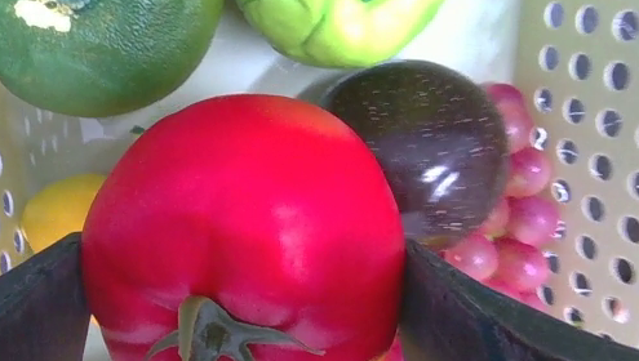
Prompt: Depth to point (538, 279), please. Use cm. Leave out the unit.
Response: 21.2

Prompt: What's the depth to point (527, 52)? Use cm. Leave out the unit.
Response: 21.7

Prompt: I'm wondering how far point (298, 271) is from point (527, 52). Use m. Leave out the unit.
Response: 0.153

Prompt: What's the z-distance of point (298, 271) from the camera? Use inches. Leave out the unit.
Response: 4.1

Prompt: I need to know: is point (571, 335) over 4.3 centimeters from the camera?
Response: yes

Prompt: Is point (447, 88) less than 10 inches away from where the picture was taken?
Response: yes

